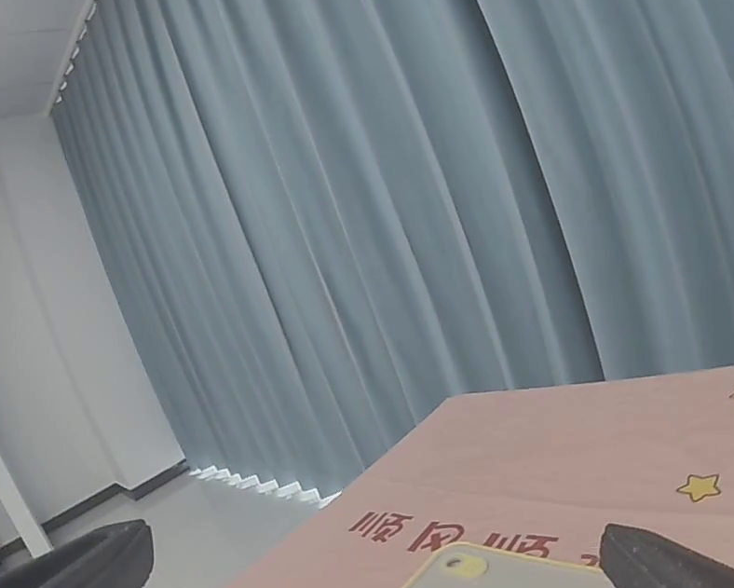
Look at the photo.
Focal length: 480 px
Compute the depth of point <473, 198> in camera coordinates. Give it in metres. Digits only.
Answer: 1.17
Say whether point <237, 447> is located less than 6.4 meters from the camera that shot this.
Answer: yes
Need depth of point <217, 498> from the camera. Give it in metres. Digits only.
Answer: 2.69
